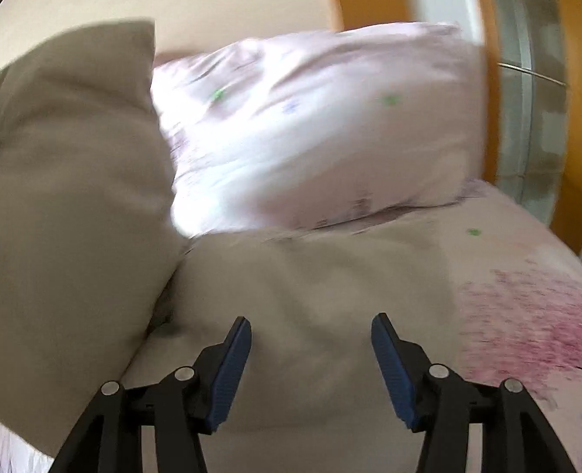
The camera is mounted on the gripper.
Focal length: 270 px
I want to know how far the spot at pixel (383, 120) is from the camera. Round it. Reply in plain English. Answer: I'd say 0.31 metres.
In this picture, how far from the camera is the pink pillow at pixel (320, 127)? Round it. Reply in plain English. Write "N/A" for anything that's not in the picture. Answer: The depth is 0.32 metres.
